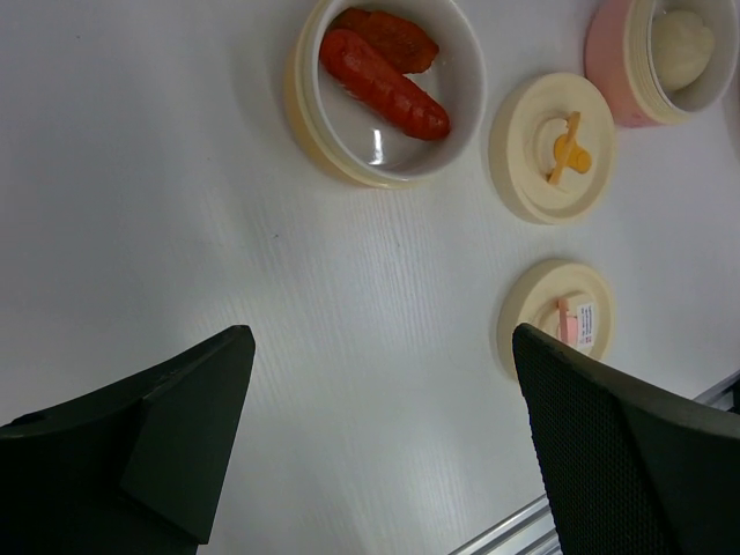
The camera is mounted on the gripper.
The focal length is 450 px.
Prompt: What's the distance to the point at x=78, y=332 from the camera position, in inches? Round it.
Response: approx. 10 in

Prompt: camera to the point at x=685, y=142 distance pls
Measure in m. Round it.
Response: approx. 0.43 m

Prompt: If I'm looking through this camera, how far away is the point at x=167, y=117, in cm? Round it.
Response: approx. 25 cm

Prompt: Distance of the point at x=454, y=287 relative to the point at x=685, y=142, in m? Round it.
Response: approx. 0.29 m

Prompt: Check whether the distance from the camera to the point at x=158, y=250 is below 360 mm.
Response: yes

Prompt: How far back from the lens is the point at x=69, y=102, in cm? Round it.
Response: approx. 23 cm

